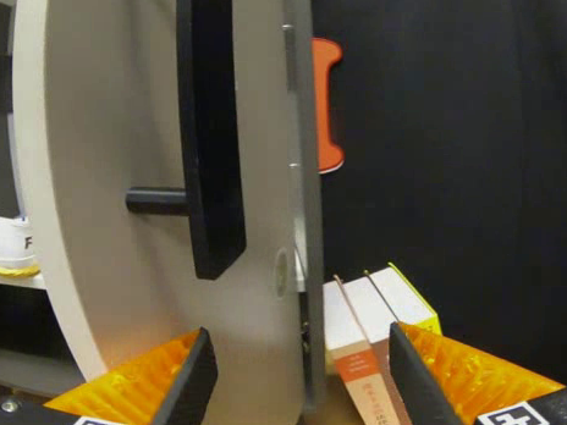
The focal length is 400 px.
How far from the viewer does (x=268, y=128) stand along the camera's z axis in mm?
261

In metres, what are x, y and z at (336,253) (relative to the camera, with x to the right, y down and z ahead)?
(0.117, 0.106, 0.860)

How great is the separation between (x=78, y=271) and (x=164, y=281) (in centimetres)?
4.8

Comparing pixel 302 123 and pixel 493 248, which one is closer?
pixel 302 123

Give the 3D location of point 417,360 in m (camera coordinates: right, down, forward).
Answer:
(0.044, 0.059, 0.118)

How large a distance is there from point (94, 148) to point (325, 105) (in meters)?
0.71

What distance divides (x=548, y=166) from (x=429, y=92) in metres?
0.34

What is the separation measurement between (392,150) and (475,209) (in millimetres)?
252

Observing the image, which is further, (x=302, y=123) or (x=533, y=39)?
(x=533, y=39)

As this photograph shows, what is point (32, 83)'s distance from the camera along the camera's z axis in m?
0.09

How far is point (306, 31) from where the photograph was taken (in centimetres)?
27.9

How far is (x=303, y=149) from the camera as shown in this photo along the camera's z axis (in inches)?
12.11

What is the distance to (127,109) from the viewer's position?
126 mm

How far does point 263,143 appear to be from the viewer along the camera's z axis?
253 millimetres

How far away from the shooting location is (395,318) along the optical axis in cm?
40.5

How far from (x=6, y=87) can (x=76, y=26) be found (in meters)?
0.65

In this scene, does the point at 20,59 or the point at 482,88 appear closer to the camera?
the point at 20,59

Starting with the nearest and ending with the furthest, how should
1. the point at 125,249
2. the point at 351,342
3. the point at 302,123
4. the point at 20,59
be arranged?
the point at 20,59 → the point at 125,249 → the point at 302,123 → the point at 351,342

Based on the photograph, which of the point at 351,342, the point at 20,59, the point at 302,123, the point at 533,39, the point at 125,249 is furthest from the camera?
the point at 533,39

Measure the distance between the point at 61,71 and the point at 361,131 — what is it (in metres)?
0.74

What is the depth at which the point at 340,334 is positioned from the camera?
1.280ft

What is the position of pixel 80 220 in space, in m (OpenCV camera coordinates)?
(-0.062, 0.005, 0.109)

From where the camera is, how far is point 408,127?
2.552 feet
